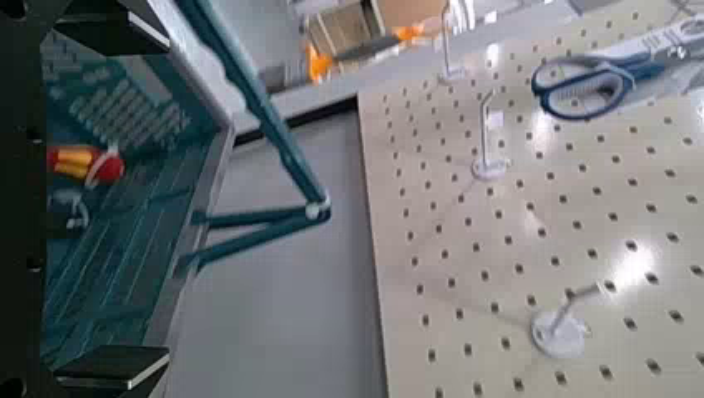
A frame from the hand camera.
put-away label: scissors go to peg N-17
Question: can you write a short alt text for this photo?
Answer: a tilted view of a pegboard with white hooks and hanging scissors, next to a teal plastic basket.

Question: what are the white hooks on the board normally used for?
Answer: hanging things up

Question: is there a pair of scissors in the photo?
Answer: yes, there's a pair with blue handles by the pegboard.

Question: Depth of the crate seen at x=213, y=158 from the viewer in metres?
Answer: approximately 0.346 meters

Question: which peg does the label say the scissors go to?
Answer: peg N-17

